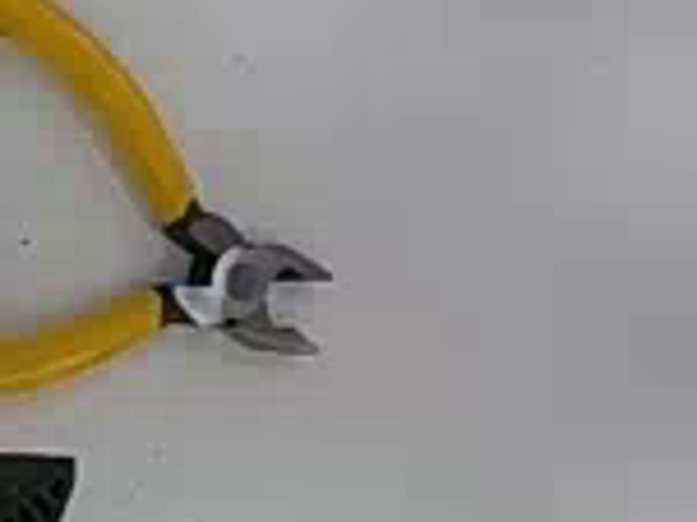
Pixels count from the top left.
Relative to the camera, the surface at [6, 293] sits at a depth of 0.243 m.
Ranking the surface at [90, 381] and the surface at [500, 2] by depth, the farther comes out as the surface at [500, 2].
Comparing the surface at [316, 491] with the surface at [71, 205], the object at greater depth is the surface at [316, 491].
Between the surface at [445, 468] and the surface at [2, 53], the lens is nearest to the surface at [2, 53].
